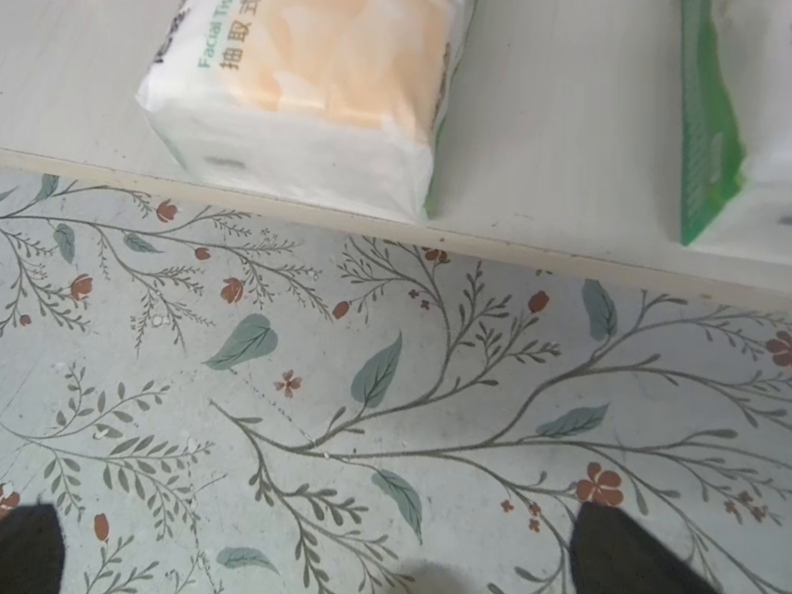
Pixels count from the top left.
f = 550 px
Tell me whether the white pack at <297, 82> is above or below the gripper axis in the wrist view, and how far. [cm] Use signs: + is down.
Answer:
-5.4
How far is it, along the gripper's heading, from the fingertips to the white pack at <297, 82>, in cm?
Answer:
8.6
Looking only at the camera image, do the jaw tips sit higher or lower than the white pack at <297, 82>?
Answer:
lower
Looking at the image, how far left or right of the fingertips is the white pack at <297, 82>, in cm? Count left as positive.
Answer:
0.6
